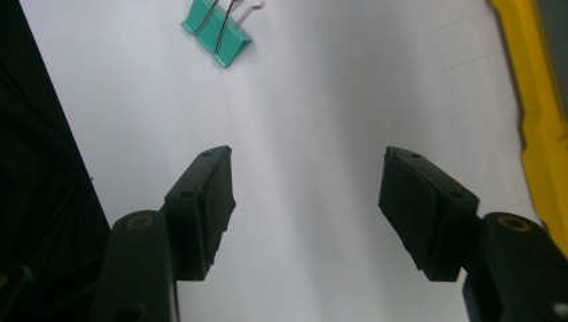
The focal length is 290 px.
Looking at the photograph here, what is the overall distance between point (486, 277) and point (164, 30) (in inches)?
8.78

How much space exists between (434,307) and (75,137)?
306mm

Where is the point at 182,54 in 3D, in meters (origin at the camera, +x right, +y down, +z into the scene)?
(-0.071, -0.075, 0.206)

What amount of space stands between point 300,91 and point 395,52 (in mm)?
77

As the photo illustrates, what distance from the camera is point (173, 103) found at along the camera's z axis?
208 millimetres

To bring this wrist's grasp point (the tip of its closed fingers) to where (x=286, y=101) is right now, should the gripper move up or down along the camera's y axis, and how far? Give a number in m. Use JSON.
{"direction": "up", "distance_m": 0.050}

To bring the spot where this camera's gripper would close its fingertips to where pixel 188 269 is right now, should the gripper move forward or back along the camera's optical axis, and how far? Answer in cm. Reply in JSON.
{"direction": "back", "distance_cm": 3.5}

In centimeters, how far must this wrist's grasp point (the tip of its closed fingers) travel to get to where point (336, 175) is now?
11.4

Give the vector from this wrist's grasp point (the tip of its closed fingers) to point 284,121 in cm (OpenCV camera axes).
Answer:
(-0.8, -3.6, 10.3)

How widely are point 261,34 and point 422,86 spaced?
12.6 centimetres

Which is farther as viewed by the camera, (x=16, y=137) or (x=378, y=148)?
(x=16, y=137)

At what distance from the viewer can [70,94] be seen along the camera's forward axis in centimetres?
20.3

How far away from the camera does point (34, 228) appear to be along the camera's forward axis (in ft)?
0.96

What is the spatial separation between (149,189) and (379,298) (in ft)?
0.65

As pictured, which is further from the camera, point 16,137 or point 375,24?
point 16,137

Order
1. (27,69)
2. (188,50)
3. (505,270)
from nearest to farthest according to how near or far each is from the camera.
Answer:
(505,270) → (188,50) → (27,69)

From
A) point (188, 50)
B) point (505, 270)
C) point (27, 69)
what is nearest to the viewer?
point (505, 270)

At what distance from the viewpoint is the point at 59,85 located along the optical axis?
20.2 centimetres

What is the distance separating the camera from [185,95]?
8.20 inches

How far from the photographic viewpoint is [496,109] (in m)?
0.22

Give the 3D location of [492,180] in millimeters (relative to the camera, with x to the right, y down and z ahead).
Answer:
(166, 15, 229)

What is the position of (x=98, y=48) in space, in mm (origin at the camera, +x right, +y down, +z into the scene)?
(-129, -78, 201)

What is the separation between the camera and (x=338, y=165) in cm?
22.1

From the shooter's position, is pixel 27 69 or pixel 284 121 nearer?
pixel 284 121

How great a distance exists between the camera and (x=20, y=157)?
0.28 m

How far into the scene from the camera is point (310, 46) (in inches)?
8.32

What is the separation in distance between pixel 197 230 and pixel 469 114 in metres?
0.23
